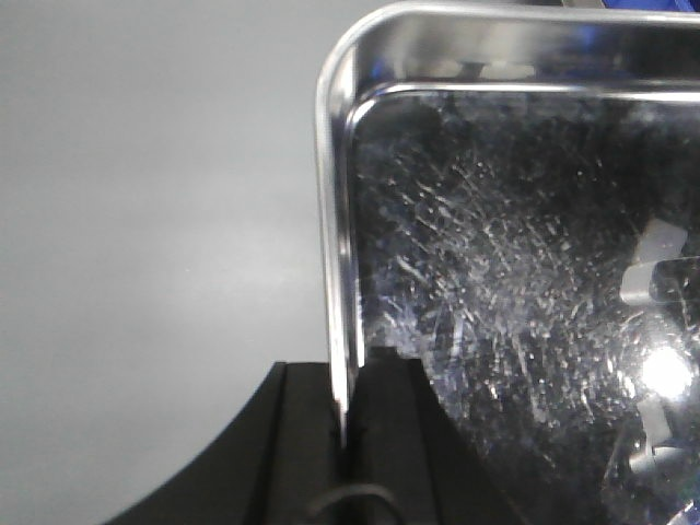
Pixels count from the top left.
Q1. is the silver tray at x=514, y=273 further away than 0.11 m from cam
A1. Yes.

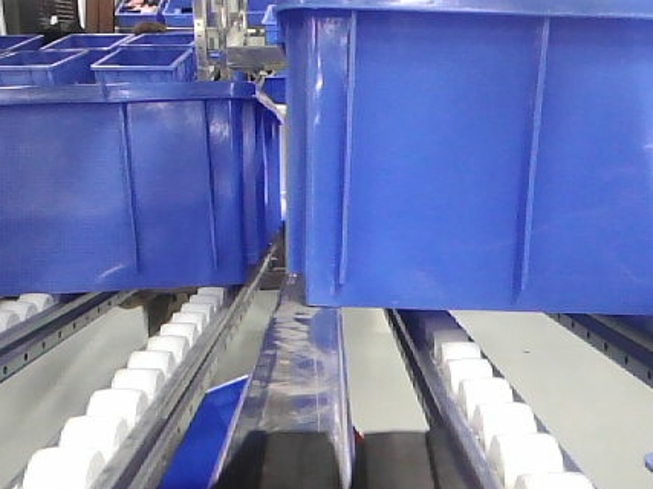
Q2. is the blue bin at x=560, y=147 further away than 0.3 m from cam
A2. Yes.

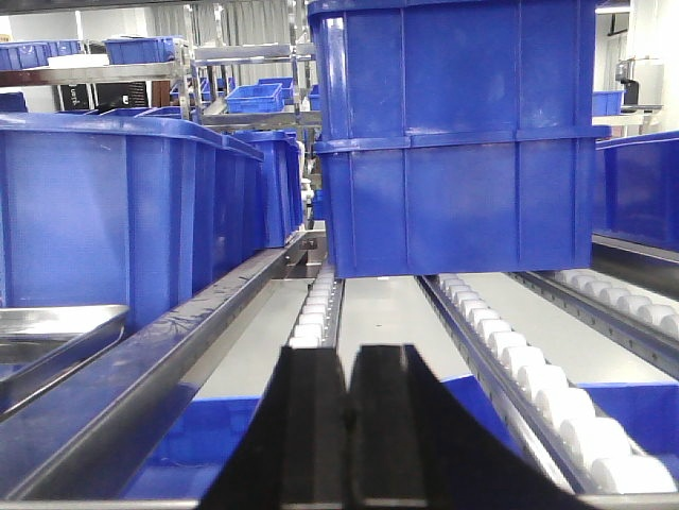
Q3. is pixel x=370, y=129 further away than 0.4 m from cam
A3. Yes.

